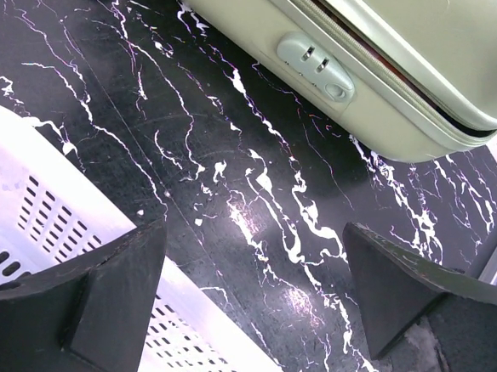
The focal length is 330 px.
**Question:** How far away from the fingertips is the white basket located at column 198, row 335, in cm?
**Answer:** 6.9 centimeters

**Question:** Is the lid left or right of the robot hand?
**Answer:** Right

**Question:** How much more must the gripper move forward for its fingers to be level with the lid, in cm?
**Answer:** 16.6 centimeters

